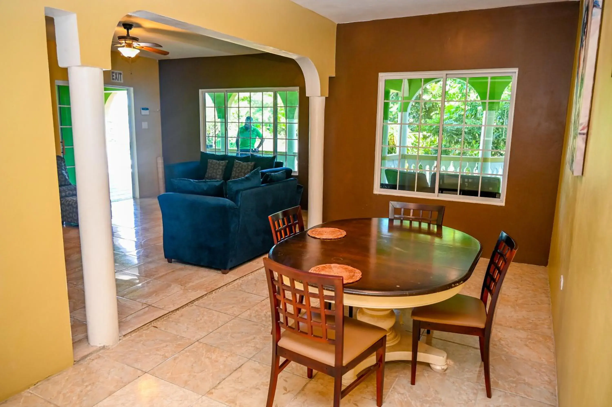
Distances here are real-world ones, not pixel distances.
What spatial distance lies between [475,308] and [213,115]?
6.68 meters

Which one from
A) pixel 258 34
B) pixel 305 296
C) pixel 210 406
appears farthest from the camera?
pixel 258 34

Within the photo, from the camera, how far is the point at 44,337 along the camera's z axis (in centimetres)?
253

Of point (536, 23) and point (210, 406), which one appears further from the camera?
point (536, 23)

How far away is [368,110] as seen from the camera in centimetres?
545

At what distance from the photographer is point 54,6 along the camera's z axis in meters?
2.33

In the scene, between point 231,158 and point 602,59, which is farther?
point 231,158

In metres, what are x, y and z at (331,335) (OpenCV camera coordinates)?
(0.13, 0.67, 2.18)

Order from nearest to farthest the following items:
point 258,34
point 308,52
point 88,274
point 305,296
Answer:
1. point 305,296
2. point 88,274
3. point 258,34
4. point 308,52

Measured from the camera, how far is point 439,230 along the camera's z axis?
10.7ft

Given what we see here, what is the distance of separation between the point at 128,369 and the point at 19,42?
195 centimetres

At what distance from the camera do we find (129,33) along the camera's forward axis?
589cm

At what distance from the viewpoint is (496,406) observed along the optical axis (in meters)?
2.36

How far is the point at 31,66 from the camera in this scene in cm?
230

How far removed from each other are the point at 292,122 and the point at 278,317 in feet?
18.7

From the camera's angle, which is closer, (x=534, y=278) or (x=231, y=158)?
(x=534, y=278)

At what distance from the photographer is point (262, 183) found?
4902mm

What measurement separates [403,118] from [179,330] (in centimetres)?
364

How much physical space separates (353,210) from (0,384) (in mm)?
4197

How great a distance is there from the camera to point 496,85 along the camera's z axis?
188 inches

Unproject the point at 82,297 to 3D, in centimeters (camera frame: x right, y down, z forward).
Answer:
(-193, 81, 372)

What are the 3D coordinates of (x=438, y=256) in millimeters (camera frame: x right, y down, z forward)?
(807, 321, 2633)

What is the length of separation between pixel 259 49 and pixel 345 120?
1705 mm
